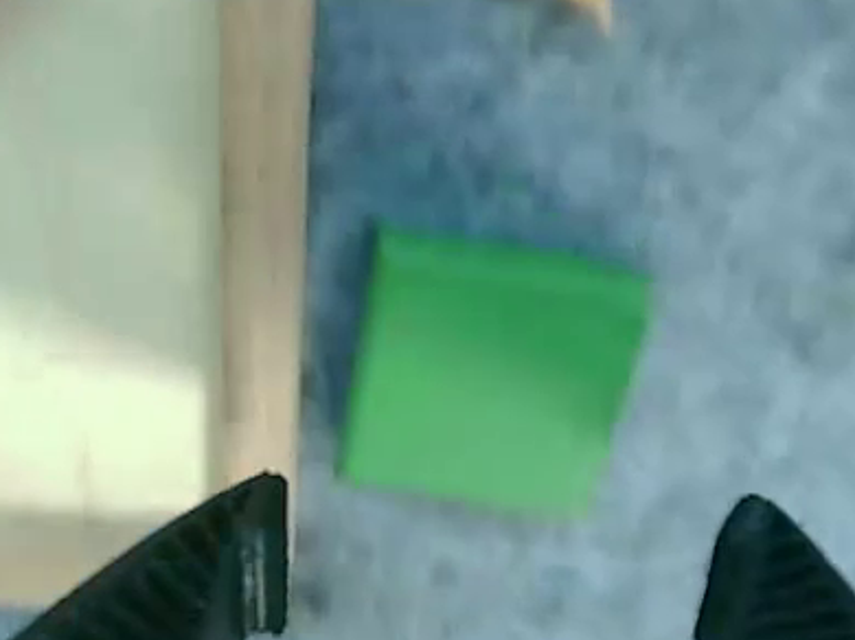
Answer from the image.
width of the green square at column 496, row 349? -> Around 3.5 centimeters, I'd say.
